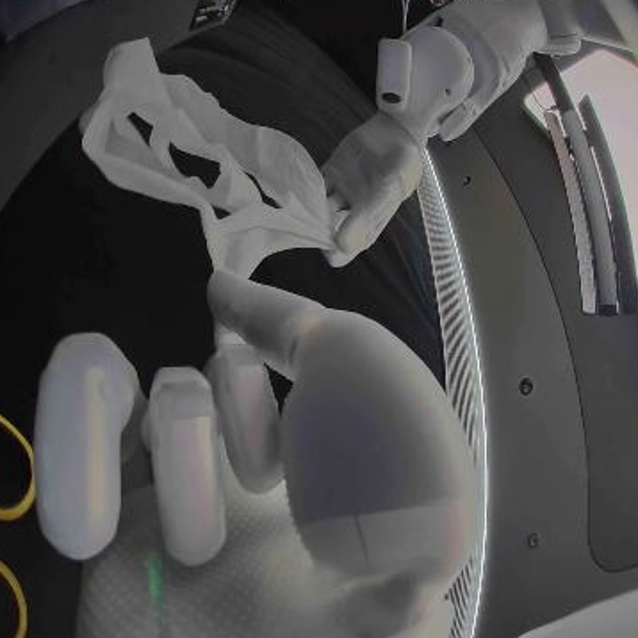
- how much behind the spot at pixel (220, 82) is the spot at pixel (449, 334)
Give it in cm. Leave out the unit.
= 75.4
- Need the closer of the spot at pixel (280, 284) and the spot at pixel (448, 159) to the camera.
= spot at pixel (280, 284)
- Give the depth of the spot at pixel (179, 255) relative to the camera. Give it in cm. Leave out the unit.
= 47.9
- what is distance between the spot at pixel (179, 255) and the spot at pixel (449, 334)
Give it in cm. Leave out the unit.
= 152.4
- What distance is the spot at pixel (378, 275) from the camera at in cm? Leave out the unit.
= 107.2
